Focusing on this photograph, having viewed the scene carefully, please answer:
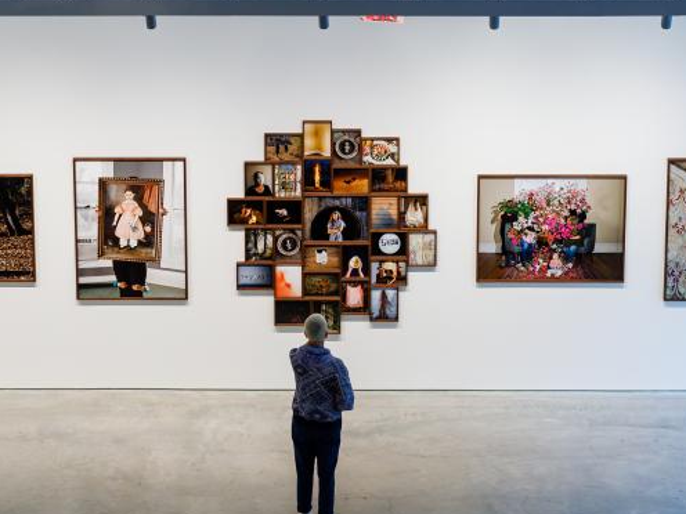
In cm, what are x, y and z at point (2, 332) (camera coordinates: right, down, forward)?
(-427, 94, 1173)

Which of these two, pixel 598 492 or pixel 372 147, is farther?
pixel 372 147

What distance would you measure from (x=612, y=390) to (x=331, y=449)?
598cm

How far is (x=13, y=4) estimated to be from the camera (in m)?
7.39

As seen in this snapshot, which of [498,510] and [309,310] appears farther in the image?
[309,310]

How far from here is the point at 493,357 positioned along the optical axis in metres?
11.9

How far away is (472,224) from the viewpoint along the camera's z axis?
11723 mm

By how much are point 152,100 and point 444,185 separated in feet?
12.2

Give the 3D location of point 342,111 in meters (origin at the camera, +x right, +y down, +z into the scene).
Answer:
(-0.01, -1.78, 11.62)

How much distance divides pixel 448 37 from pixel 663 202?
3.32 m

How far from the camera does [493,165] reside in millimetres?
11692

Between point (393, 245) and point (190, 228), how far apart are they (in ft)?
8.28

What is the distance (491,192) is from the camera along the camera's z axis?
11683 millimetres

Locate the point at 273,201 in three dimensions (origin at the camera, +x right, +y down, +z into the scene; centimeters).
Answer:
(-86, -69, 1167)

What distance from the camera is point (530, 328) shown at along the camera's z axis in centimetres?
1185

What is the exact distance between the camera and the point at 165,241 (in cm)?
1164

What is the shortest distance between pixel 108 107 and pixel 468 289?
16.3 feet

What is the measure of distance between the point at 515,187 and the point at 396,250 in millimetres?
1648

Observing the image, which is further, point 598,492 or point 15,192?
point 15,192

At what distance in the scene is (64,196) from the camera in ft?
38.2

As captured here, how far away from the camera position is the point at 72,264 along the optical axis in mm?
11705
